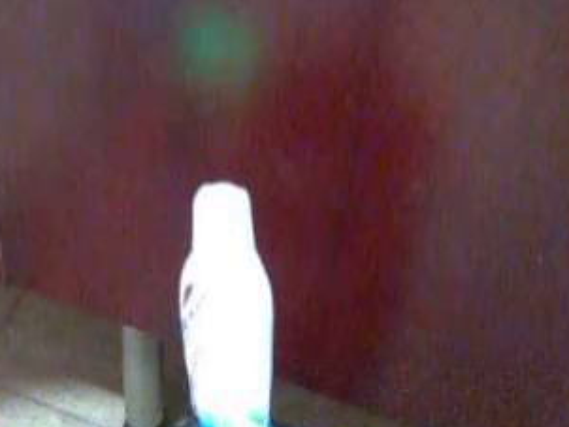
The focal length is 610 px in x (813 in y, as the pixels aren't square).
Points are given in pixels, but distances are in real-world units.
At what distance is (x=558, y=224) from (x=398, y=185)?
0.341 feet

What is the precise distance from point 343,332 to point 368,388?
50 mm

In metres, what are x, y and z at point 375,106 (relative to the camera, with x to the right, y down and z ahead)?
(0.059, -0.053, 0.423)

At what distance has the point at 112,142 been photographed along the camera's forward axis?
47.7cm

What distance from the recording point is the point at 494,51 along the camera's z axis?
0.394m

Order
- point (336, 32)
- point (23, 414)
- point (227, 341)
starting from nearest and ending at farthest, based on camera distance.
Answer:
point (227, 341) → point (336, 32) → point (23, 414)

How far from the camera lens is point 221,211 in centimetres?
24.6

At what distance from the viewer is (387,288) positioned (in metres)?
0.482

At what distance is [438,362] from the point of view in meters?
0.502

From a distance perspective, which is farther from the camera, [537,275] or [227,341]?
[537,275]

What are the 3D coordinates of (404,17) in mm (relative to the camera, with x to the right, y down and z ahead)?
(72, -89, 395)

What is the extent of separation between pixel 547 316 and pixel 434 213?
101 mm

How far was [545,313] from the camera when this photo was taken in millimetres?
464

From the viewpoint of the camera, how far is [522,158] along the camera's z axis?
419 millimetres

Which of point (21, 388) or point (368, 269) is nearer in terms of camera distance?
point (368, 269)

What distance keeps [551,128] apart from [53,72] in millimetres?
348

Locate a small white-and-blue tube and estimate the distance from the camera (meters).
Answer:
[227,332], 0.205 meters

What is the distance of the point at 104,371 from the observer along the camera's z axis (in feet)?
2.566
